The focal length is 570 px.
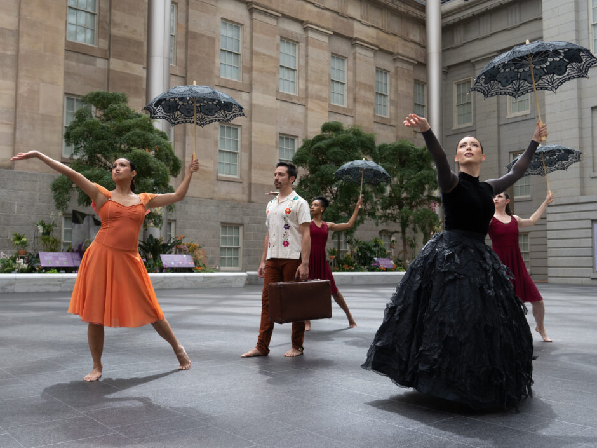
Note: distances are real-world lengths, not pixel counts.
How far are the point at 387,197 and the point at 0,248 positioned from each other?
15.7m

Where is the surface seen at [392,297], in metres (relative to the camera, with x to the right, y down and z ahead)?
(0.79, 0.62, 4.82)

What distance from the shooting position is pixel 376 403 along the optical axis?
4389 mm

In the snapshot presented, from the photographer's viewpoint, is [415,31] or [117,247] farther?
[415,31]

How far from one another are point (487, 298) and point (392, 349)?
2.72 ft

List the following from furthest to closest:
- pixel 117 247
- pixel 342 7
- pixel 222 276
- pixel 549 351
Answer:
1. pixel 342 7
2. pixel 222 276
3. pixel 549 351
4. pixel 117 247

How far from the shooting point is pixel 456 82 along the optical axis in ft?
116

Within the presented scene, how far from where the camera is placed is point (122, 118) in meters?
18.5

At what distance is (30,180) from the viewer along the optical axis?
1963 centimetres

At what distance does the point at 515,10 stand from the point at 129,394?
33.3m

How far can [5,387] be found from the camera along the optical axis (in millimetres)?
4739

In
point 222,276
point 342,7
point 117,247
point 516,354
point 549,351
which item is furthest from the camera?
point 342,7

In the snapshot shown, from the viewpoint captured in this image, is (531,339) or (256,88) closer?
(531,339)

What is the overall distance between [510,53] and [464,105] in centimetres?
2715

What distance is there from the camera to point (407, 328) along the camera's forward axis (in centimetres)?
446

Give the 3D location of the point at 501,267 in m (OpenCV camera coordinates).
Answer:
(1.64, 0.35, 4.61)

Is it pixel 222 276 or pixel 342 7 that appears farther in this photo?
pixel 342 7

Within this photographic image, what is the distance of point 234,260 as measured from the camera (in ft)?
84.6

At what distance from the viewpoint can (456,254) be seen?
446cm

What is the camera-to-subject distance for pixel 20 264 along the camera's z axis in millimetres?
16932

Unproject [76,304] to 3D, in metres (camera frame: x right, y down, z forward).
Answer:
(-1.98, 0.71, 5.07)

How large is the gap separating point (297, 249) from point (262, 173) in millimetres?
20527

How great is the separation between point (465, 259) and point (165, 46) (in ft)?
65.9
